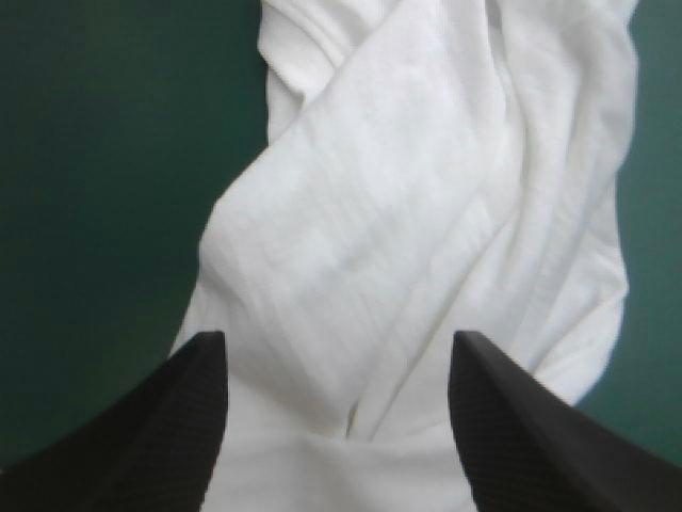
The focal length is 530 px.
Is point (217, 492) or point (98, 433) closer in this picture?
point (98, 433)

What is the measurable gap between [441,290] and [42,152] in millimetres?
172

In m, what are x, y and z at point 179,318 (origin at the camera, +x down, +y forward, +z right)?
(0.036, 0.212, -0.063)

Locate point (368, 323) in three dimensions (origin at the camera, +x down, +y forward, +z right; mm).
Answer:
(36, 199, 12)

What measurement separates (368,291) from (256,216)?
0.172 ft

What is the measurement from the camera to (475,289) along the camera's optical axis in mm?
194

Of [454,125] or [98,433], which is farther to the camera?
[454,125]

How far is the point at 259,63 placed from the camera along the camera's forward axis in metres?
0.209

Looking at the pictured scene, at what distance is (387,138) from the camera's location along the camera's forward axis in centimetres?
20.2

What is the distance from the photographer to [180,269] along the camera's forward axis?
0.212 meters

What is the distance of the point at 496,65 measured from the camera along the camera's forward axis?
0.658ft

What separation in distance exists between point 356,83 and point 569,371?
0.428 ft

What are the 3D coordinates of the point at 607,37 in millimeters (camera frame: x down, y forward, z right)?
(-69, 191, 97)

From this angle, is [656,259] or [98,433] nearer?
[98,433]

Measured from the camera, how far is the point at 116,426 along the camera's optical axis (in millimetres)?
79

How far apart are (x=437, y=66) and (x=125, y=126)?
0.127m

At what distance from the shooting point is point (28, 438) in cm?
22.1

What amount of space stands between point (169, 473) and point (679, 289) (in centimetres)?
17.3

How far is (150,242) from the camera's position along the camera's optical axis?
21.4cm

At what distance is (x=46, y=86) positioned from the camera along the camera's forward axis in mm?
221

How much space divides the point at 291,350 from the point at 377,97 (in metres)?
0.102
